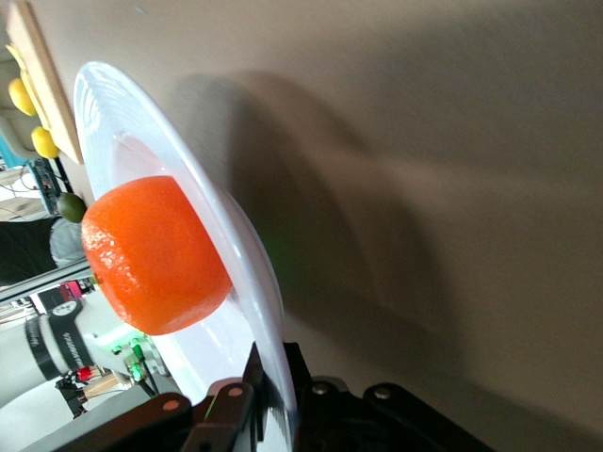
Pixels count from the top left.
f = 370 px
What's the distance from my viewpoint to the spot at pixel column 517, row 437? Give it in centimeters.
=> 11.0 centimeters from the camera.
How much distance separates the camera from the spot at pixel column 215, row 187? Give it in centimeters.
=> Looks like 11.4 centimeters.
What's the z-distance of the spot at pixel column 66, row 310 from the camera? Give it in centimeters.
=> Somewhere near 63.4 centimeters.
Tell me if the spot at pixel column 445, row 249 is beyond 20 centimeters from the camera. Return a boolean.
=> False
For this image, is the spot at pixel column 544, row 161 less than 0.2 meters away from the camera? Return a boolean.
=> True
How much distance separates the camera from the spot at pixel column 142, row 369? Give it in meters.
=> It's 0.650 meters away.
